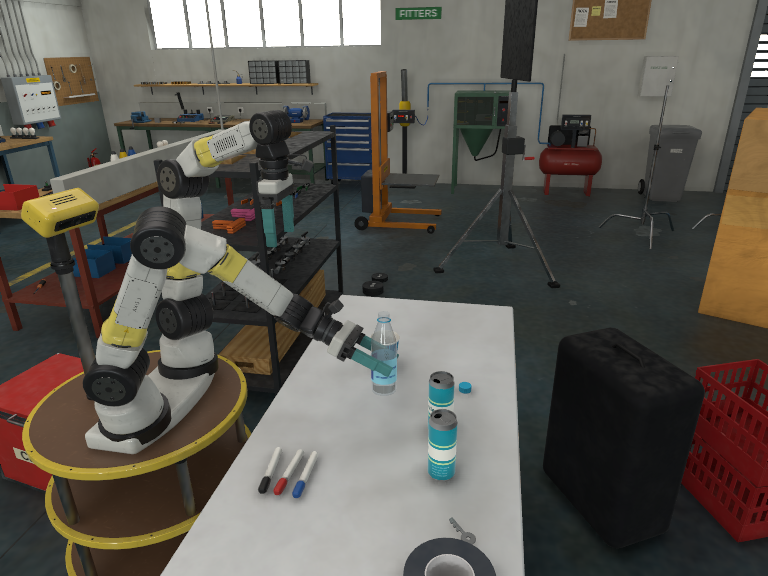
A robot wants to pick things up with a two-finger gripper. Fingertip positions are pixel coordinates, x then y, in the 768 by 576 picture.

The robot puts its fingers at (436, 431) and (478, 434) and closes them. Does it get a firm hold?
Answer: No

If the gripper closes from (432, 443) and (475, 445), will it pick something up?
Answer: No

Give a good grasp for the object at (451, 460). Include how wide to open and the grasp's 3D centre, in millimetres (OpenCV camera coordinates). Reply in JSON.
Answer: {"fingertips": [[424, 428], [461, 430]], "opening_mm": 75, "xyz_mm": [120, 288, 1111]}

